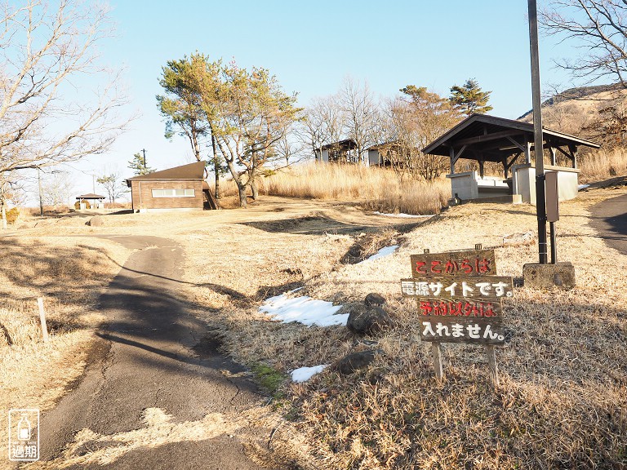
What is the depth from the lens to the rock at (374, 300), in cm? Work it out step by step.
Edge pixels: (364, 299), (385, 300)
Actual size parallel to the image plane ≈ 34.9 cm
Size in the image = √((385 - 364)² + (300 - 299)²) = 21 px
Focal length ≈ 400 px
Distance from the camera = focal length · actual size / size in the image = 400 · 34.9 / 21 = 664.8 cm
